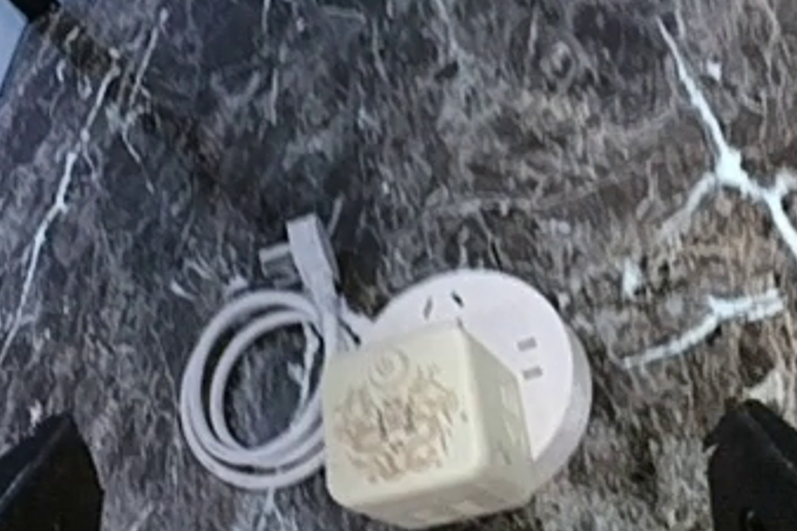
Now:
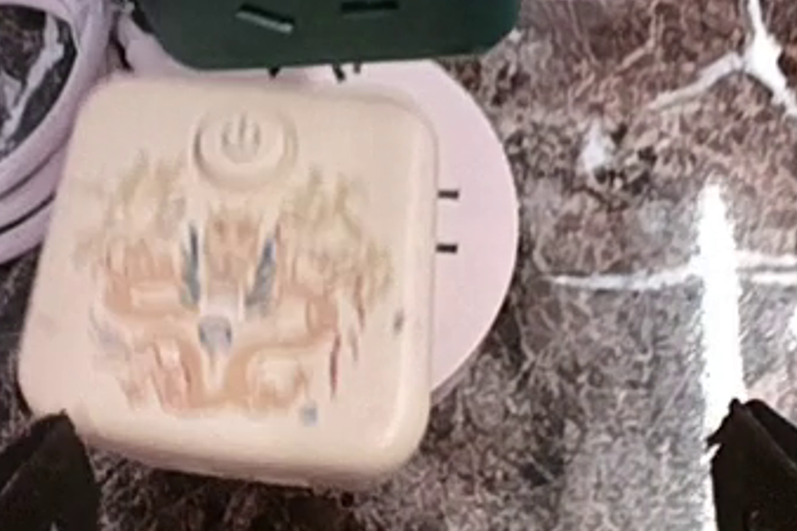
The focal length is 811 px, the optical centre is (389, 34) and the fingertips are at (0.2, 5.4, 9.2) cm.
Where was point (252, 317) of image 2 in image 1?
[408, 434]
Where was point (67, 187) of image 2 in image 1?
[324, 410]
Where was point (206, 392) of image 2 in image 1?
[399, 469]
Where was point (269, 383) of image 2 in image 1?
[421, 457]
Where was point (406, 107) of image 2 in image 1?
[453, 324]
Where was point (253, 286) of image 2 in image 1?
[406, 422]
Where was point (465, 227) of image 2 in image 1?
[544, 358]
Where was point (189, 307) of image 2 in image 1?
[384, 439]
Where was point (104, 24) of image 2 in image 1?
[333, 317]
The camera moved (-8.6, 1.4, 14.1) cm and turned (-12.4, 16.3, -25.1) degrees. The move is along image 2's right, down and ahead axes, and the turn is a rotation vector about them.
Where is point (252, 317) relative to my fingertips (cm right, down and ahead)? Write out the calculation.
In image 1: (408, 434)
Lens distortion: too large to triangulate
Depth ≈ 10.2 cm
Right of the camera ≈ -1.8 cm
Down from the camera ≈ 3.7 cm
From the fingertips = (right, down, depth) - fingertips = (-1.8, 3.7, 10.2) - (0.2, 5.4, 9.2) = (-2.0, -1.7, 1.0) cm
Would closing now pinch that exact spot? no
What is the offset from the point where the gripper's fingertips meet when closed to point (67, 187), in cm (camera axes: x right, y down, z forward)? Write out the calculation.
In image 1: (324, 410)
Lens distortion: too large to triangulate
Depth ≈ 11.2 cm
Right of the camera ≈ -4.8 cm
Down from the camera ≈ 2.3 cm
From the fingertips = (right, down, depth) - fingertips = (-4.8, 2.3, 11.2) - (0.2, 5.4, 9.2) = (-5.0, -3.1, 2.0) cm
Would closing now pinch that exact spot? no
